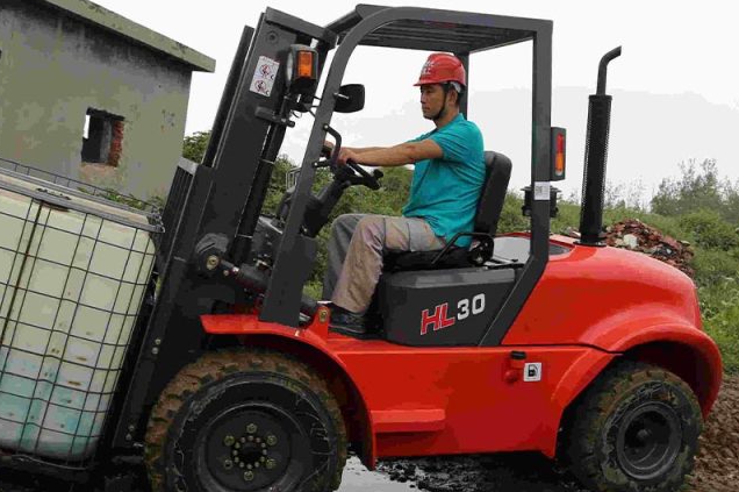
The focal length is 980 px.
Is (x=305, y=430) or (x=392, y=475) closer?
(x=305, y=430)

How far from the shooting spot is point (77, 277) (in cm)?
430

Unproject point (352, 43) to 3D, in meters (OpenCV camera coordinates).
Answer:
(-0.08, -0.93, 4.51)

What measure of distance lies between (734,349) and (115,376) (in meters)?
7.95

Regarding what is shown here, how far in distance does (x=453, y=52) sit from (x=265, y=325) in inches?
82.4

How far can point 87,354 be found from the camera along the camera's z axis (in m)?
4.34

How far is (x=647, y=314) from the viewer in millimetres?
5391

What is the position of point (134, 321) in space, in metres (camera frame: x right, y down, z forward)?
(-1.06, 0.34, 4.43)

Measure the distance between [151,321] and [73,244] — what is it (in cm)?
51

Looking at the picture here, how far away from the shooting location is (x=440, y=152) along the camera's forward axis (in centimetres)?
486

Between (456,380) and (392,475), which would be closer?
(456,380)

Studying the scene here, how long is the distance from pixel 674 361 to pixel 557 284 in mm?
1159

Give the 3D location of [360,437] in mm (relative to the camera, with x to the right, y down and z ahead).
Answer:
(-43, 948, 4834)

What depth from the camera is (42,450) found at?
14.3 feet

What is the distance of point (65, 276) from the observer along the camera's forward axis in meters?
4.29

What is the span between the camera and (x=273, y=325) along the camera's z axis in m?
4.53

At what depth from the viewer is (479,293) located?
496cm

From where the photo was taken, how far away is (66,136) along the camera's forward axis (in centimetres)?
1125

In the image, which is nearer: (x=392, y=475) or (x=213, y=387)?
(x=213, y=387)

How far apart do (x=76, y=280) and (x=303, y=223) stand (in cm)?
109

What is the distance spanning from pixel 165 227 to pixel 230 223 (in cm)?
58
